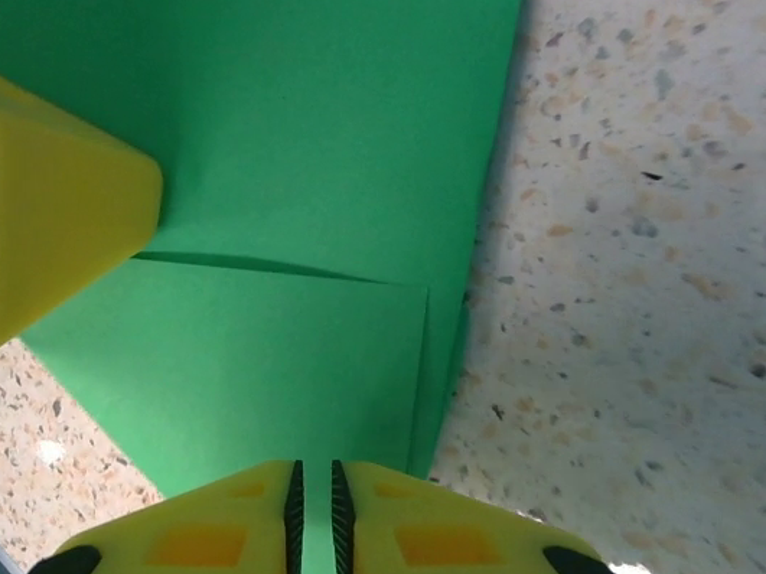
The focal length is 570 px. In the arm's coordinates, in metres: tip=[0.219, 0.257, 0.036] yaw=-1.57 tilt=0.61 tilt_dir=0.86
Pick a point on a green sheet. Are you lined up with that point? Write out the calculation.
Green sheet: pixel (309, 77)
Where the gripper would land, going straight down: (365, 447)
Offset right in the picture ≈ -0.006 m
Offset up in the picture ≈ 0.070 m
Picture right, in the arm's axes = (cos(yaw), sin(yaw)) = (cos(-1.57), sin(-1.57)) = (0.001, -1.000)
Picture up, in the arm's axes = (-sin(yaw), cos(yaw)) = (1.000, 0.001)
Move = offset right × picture right + offset up × picture up = -0.006 × (0.001, -1.000) + 0.070 × (1.000, 0.001) = (0.070, 0.006) m
Target = tip + move = (0.219, 0.257) + (0.070, 0.006) = (0.289, 0.263) m
Length of the move = √(0.070² + 0.006²) = 0.070 m
Lined up (within 0.02 m)? 0.070 ≥ 0.02, so no
